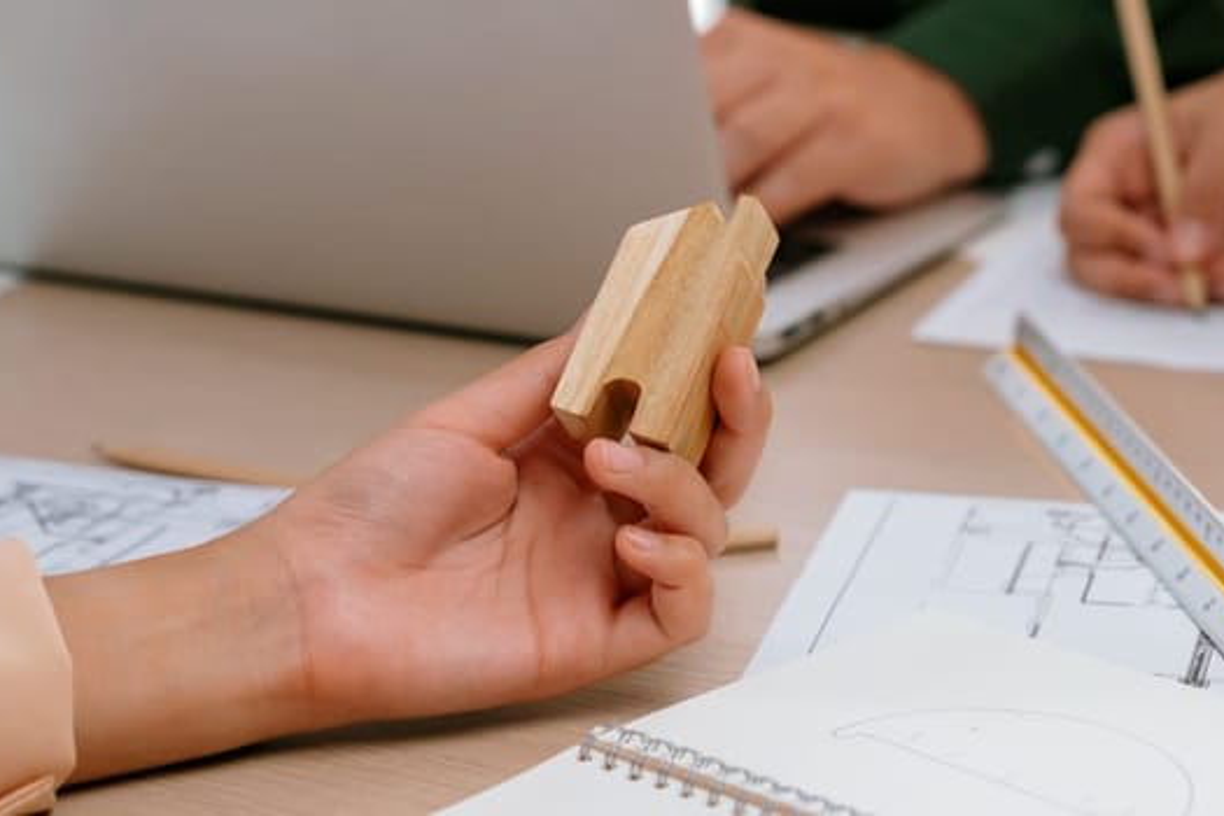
To fit around the pencil near 187,465, the fingers should spread 0.7 cm.
In reality, the small wooden block near 667,327 is 3.6 cm wide.
Between the small wooden block near 667,327 and the pencil near 187,465, the one more in the foreground is the small wooden block.
The distance from the pencil near 187,465 to the white ruler near 1180,535 is 33.0 cm.
